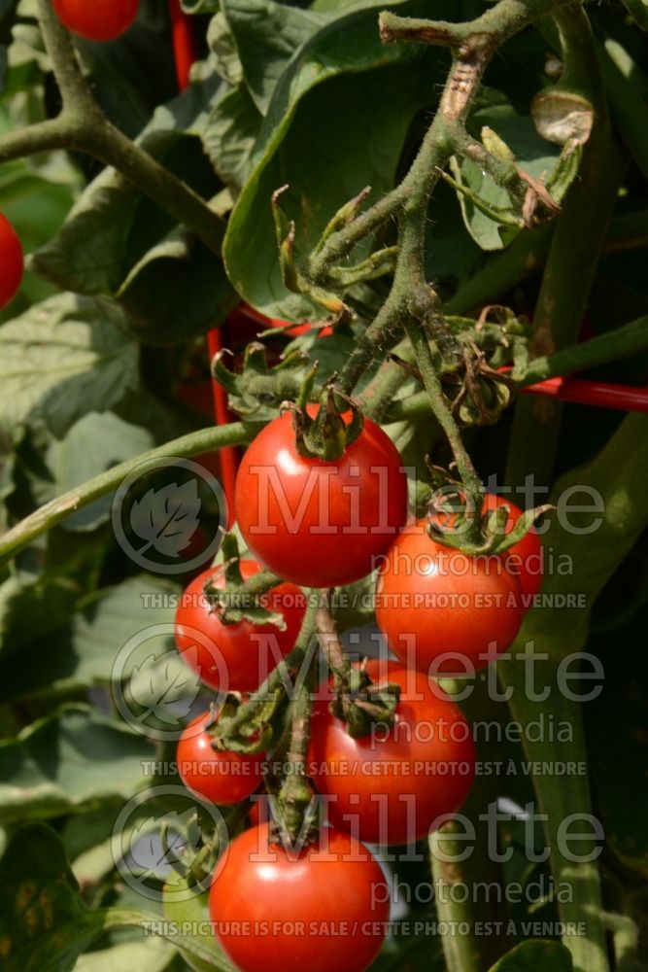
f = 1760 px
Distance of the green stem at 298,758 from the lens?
About 32.4 centimetres.
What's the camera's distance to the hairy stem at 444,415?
About 30.3 centimetres.
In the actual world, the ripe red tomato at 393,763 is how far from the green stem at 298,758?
About 1.9 centimetres.
